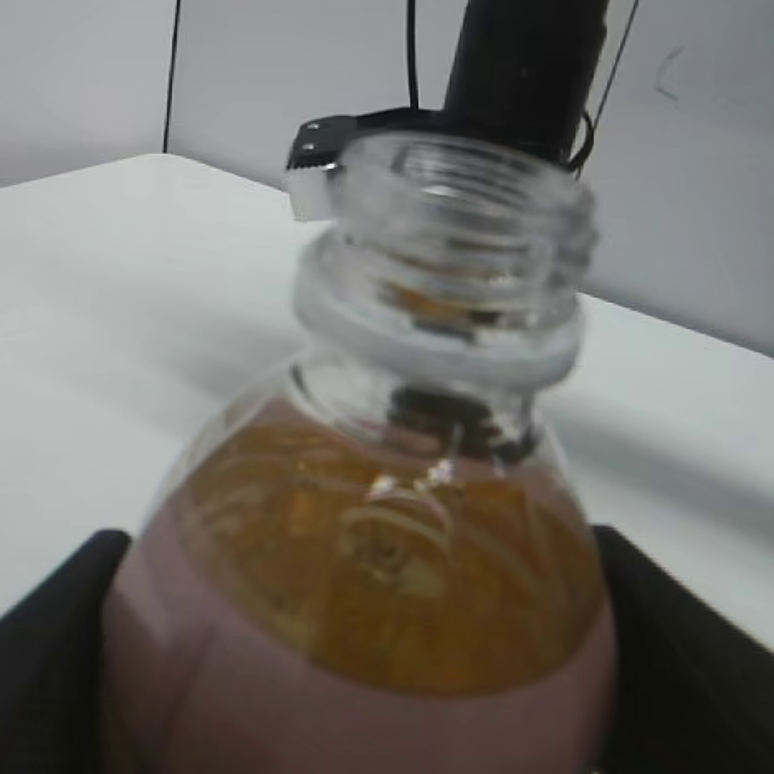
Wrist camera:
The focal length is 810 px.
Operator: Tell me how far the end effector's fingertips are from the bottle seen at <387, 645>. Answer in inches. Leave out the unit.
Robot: 1.6
